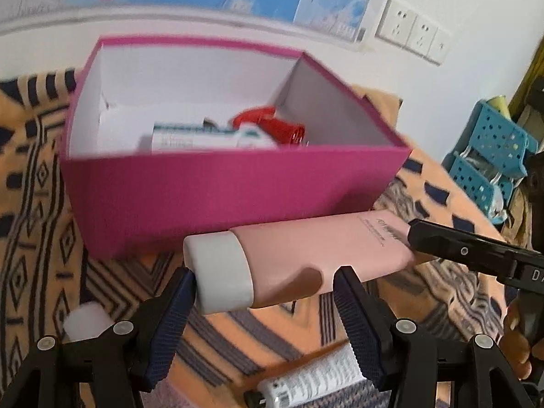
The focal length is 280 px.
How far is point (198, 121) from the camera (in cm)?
36.0
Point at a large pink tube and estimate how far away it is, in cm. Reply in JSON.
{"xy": [301, 257], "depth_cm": 13.2}
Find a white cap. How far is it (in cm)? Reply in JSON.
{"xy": [219, 273], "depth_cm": 11.4}
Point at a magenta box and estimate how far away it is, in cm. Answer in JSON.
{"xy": [219, 193], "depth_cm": 19.1}
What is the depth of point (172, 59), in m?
0.320
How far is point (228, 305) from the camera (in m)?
0.116
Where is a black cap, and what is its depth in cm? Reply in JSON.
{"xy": [253, 401], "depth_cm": 14.1}
